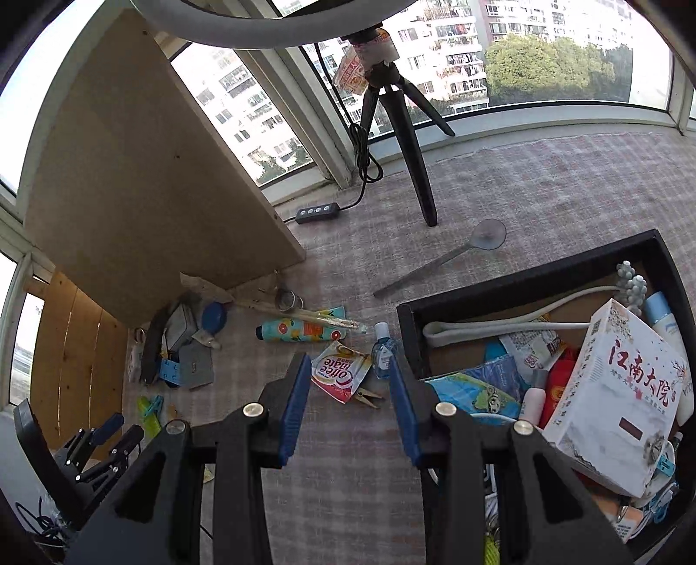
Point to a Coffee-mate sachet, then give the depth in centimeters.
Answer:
[336, 376], 24.8 centimeters

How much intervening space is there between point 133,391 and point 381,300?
562mm

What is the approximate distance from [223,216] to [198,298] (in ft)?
0.637

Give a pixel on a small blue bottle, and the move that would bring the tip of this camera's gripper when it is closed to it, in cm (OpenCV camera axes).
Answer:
(382,350), offset (3.0, 2.1, 11.5)

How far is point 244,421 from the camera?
0.223 ft

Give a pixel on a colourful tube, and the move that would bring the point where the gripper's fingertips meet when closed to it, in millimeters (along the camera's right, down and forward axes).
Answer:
[304, 330], offset (-50, 9, 163)

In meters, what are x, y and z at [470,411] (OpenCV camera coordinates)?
(0.091, 0.092, 0.172)

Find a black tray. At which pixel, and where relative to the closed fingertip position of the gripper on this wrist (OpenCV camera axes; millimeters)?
[516, 283], offset (138, -41, 61)

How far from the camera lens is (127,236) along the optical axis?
0.281 m

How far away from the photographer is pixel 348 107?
31.1 cm

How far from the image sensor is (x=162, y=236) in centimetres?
29.1

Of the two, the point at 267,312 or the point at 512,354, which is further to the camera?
the point at 267,312

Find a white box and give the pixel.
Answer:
[617,390]

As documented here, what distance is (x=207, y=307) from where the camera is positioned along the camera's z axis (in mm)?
374

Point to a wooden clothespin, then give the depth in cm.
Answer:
(368, 402), 23.8 cm

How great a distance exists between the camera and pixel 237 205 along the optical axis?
27.0cm

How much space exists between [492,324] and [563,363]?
7.7cm

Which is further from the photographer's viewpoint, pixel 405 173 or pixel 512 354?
pixel 405 173

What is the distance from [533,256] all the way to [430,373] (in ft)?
0.540

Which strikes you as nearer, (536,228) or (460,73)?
(536,228)

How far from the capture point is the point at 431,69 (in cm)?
26.5

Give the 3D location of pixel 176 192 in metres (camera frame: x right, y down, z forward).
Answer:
(-0.197, -0.111, 0.244)

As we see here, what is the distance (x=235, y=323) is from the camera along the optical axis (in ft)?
1.162
